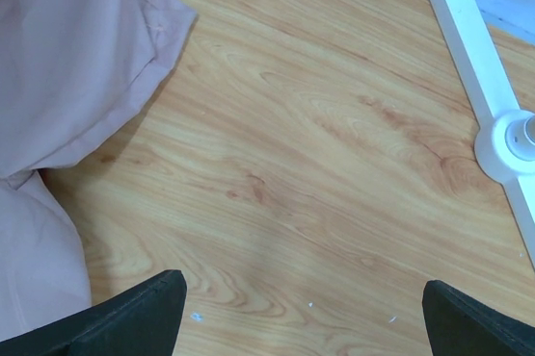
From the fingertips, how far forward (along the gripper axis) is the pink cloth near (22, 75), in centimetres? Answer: 17.5 cm.
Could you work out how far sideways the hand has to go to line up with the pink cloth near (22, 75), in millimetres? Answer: Left by 193 mm.
